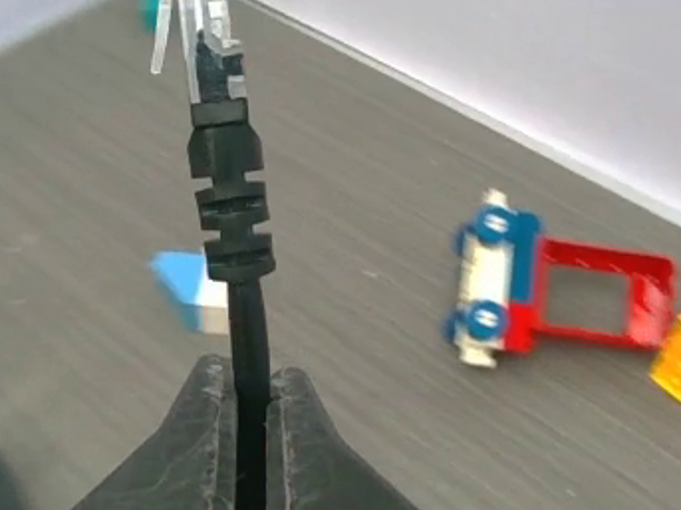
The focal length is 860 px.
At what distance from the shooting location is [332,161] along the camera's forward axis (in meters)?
0.747

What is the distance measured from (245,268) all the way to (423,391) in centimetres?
48.4

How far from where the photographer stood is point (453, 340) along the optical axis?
0.619 metres

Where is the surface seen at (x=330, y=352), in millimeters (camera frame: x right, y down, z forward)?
(-8, 69, 606)

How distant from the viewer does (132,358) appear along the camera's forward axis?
59.4 centimetres

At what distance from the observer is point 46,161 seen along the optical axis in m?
0.731

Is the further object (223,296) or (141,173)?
(141,173)

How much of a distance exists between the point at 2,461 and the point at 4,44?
48.6 centimetres

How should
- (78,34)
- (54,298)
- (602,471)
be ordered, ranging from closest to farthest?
(602,471), (54,298), (78,34)

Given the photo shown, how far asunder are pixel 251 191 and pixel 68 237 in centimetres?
59.3

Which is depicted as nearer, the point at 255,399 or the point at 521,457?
the point at 255,399

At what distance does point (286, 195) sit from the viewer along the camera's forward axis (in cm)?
71.5

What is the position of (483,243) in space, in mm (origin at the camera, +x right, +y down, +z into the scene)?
(95, -8, 586)

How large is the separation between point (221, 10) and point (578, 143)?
2.262ft

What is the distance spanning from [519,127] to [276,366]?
13.31 inches

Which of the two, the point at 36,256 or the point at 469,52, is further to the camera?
the point at 469,52

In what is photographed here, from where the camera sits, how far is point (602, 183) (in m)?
0.743

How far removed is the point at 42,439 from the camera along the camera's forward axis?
54.7 cm

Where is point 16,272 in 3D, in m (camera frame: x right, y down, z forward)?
(-0.249, 0.014, 0.644)

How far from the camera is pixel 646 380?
0.604 metres

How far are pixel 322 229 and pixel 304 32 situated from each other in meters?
0.283

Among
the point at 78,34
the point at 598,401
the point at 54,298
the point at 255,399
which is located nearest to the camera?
the point at 255,399

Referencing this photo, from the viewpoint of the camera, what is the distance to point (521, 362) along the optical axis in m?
0.609
